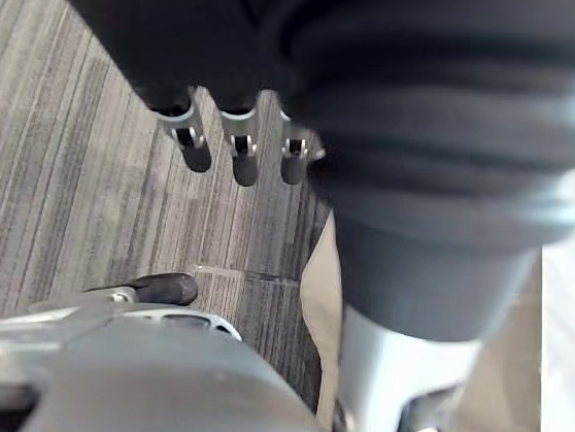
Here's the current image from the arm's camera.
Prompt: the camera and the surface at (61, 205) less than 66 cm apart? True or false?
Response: True.

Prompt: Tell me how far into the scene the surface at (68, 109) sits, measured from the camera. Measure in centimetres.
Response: 52.2 cm or so.

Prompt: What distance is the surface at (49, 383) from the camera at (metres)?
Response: Approximately 0.094 m.

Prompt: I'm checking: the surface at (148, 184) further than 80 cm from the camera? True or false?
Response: False.

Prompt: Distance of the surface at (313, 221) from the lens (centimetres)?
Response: The depth is 67.6 cm.

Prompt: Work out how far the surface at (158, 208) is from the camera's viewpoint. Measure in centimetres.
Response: Depth: 55.9 cm.

